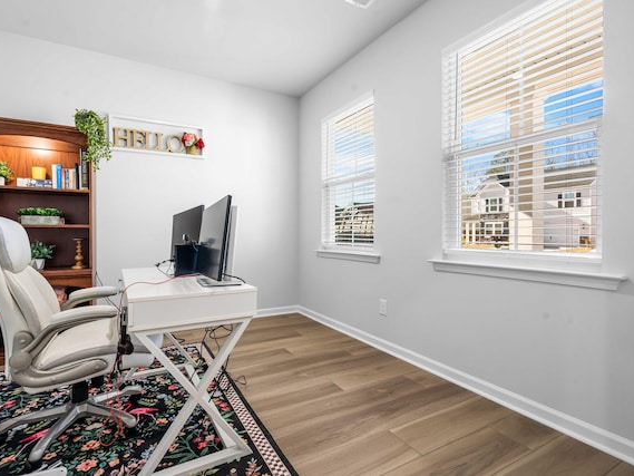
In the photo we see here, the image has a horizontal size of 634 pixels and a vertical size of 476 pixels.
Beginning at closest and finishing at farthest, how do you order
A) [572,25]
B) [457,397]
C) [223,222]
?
[223,222]
[572,25]
[457,397]

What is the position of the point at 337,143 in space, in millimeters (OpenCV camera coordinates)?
(212, -1027, 3720)

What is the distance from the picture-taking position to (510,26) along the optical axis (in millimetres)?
2060

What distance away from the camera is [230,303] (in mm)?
1474

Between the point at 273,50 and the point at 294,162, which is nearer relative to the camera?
the point at 273,50

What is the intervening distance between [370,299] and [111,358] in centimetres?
213

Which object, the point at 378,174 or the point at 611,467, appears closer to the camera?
the point at 611,467

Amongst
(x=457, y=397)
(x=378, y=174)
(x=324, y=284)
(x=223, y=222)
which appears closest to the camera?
(x=223, y=222)

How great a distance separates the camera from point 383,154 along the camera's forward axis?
2.97 metres

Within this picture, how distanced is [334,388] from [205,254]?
1.22m

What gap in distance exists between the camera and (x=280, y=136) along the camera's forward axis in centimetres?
419

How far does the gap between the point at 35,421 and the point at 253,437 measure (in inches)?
43.9

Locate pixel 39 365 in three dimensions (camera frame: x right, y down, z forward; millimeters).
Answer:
(-1184, 541, 1420)

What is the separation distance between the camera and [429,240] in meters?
2.53

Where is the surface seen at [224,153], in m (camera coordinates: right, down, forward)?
(-1.05, -0.96, 3.83)

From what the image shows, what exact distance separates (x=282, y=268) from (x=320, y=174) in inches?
48.6

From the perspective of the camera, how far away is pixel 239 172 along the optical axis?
3.93 meters

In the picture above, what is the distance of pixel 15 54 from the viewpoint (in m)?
2.89

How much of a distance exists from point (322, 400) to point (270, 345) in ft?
3.56

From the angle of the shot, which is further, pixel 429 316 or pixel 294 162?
pixel 294 162

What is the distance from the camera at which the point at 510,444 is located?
65.7 inches

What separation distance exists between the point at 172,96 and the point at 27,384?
9.88 feet

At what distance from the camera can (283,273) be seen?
4.23 meters
